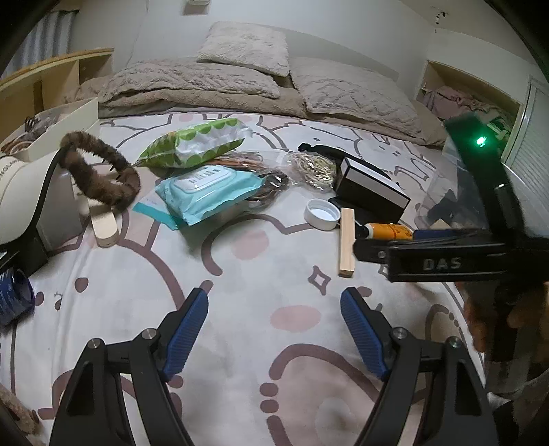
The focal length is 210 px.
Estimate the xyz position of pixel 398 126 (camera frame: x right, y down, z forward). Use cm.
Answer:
(58.7, -50.6, 75.5)

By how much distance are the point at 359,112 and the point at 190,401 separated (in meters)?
0.96

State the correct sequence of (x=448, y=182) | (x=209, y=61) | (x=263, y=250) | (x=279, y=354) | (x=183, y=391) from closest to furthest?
(x=183, y=391) < (x=279, y=354) < (x=263, y=250) < (x=448, y=182) < (x=209, y=61)

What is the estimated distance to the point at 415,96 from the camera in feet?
3.39

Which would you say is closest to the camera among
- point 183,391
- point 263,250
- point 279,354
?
point 183,391

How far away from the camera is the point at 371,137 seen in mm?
663

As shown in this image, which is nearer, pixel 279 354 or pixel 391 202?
pixel 279 354

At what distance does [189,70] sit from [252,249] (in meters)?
0.71

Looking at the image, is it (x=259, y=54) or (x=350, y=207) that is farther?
(x=259, y=54)

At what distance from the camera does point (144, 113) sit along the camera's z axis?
0.52 meters

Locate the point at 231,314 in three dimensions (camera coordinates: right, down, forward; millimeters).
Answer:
(-37, 70, 176)

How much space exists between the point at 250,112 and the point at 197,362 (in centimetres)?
72.6

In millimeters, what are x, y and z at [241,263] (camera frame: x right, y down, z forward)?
(-33, 29, 219)

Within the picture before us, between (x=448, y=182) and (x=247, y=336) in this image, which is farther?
(x=448, y=182)

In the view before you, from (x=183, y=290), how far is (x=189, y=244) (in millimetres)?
61

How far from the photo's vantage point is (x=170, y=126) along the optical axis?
17.93 inches

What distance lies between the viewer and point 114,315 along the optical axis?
5.74 inches

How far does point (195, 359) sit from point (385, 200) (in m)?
0.31

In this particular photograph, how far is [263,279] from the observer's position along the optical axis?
20.9 centimetres

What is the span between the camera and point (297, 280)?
21.3 cm

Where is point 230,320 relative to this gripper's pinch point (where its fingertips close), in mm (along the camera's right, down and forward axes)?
(-37, 40, 41)

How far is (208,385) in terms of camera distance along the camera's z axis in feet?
0.42

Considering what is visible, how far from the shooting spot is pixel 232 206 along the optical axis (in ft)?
0.87

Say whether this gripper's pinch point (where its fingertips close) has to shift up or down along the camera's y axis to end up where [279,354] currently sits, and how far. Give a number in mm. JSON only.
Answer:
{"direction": "down", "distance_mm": 65}

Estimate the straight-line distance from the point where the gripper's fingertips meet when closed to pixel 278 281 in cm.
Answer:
8.0

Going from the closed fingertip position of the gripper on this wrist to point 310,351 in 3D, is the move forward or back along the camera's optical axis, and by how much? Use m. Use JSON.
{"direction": "forward", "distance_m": 0.030}

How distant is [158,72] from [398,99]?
1059 mm
